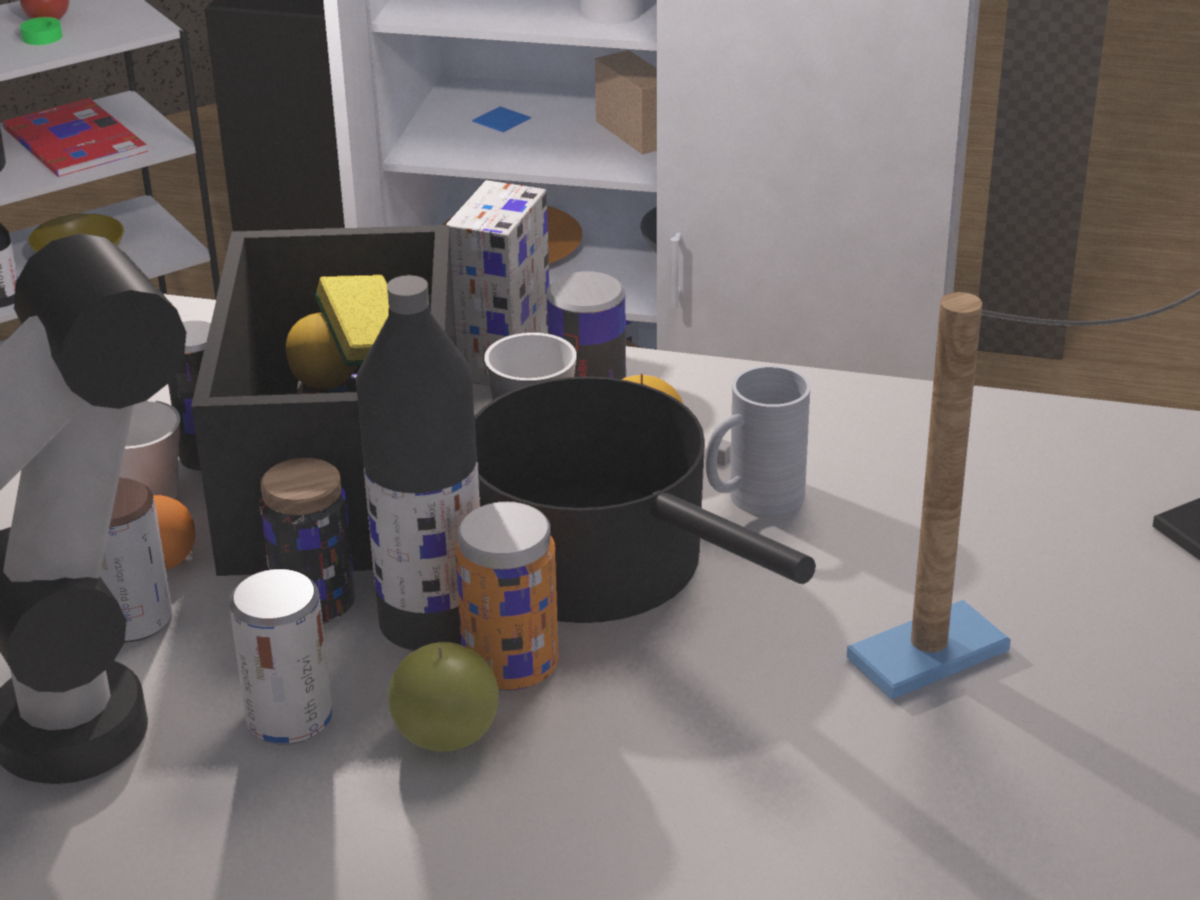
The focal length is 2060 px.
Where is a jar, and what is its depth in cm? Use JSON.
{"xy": [309, 529], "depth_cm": 162.7}
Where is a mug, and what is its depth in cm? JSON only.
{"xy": [765, 441], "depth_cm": 176.2}
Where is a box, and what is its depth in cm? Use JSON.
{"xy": [499, 269], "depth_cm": 191.3}
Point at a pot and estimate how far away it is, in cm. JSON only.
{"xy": [610, 465], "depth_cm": 182.6}
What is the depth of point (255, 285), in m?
1.917
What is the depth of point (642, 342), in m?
3.169
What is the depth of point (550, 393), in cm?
178.4
